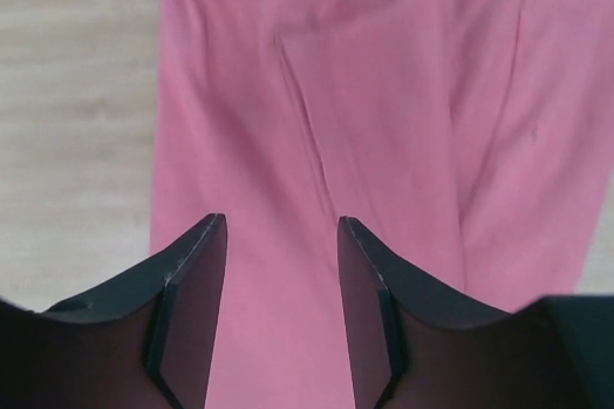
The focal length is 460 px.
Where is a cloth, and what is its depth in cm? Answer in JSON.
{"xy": [428, 82], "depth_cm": 24.7}
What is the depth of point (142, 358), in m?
0.07
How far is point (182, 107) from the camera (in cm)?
25.7
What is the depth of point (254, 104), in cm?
25.5
